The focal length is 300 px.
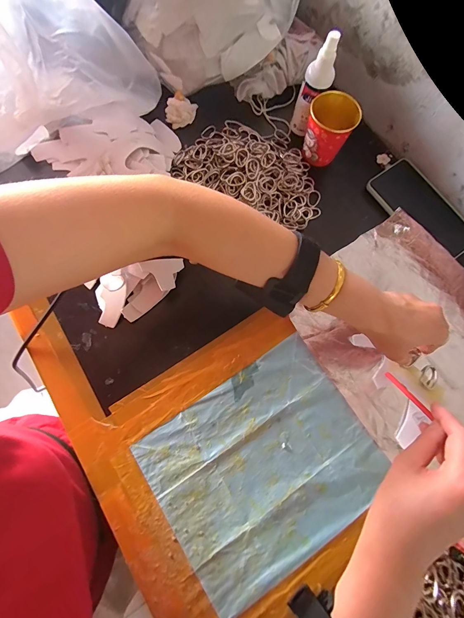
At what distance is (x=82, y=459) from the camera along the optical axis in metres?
0.341

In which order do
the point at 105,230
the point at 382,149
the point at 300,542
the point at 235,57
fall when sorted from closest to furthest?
the point at 105,230
the point at 300,542
the point at 235,57
the point at 382,149

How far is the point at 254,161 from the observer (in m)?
0.433

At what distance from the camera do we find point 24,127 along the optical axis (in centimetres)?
35.1

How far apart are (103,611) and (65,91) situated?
2.126 ft

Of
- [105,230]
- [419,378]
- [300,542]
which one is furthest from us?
[419,378]

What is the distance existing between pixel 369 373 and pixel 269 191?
28.4cm

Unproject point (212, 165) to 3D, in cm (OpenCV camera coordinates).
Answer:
(-2.8, -20.8, 43.8)

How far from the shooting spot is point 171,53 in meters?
0.431

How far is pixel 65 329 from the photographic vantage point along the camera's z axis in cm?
37.5

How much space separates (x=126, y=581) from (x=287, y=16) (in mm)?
810

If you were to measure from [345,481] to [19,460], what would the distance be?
327 mm

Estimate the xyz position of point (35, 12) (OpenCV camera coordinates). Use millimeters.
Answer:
(-230, -347, 354)

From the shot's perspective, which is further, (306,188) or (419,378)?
(306,188)

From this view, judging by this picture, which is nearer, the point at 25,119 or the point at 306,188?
the point at 25,119

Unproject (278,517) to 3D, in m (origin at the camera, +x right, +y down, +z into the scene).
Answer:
(0.051, 0.233, 0.337)

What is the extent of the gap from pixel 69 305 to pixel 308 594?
1.257 feet

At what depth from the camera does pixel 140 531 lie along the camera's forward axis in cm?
32.5

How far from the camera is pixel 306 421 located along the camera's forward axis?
1.203ft

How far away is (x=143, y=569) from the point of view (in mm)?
316

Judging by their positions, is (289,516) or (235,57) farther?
(235,57)

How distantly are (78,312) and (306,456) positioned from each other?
33.0 cm

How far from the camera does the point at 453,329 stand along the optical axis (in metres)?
0.410
